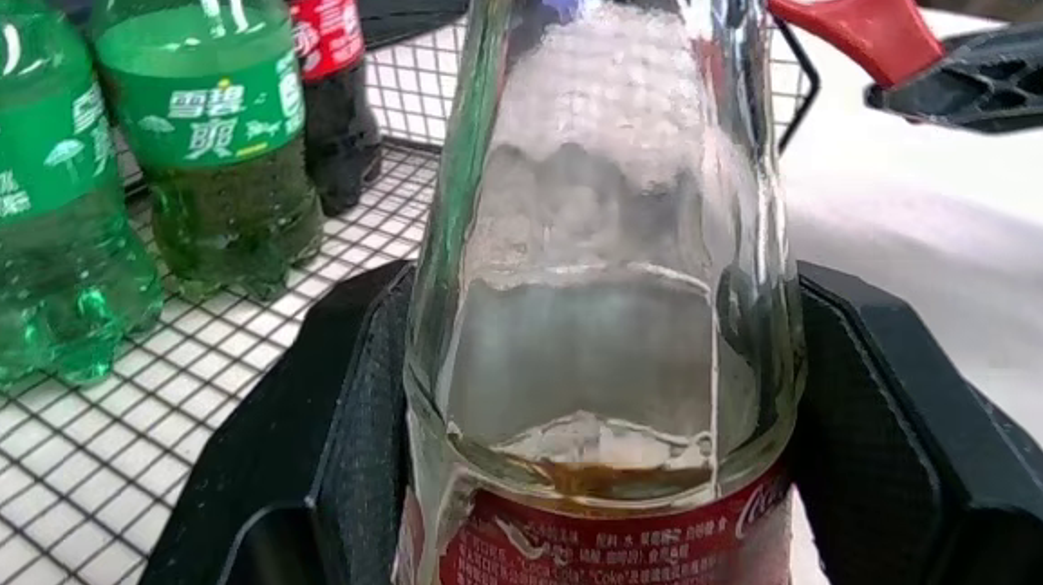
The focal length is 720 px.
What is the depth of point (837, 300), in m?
0.079
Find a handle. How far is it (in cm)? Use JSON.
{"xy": [873, 22], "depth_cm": 17.9}
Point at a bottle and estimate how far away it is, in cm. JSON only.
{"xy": [190, 24], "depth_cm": 22.5}
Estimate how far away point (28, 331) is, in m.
0.225
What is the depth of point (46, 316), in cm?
22.5
